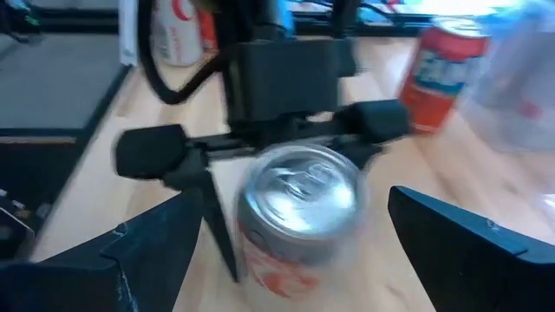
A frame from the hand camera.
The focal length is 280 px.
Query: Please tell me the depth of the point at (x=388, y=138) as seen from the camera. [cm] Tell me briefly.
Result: The camera sees the point at (x=388, y=138) at a depth of 17.9 cm.
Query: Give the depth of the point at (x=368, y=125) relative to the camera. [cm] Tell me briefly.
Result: Measured from the camera, the point at (x=368, y=125) is 17.8 cm away.
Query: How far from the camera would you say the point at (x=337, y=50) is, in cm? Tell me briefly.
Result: The distance between the lens and the point at (x=337, y=50) is 12.9 cm.
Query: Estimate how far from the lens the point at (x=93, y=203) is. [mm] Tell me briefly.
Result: In camera coordinates, the point at (x=93, y=203) has a depth of 257 mm.
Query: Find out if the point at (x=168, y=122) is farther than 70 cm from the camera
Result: no
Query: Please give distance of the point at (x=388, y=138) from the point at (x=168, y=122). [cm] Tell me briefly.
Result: From the point at (x=388, y=138) to the point at (x=168, y=122) it is 26.0 cm.
